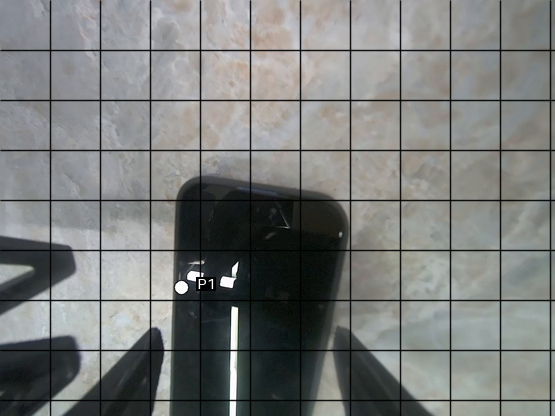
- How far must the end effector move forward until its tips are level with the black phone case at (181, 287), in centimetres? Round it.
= 3
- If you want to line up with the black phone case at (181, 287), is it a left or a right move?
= left
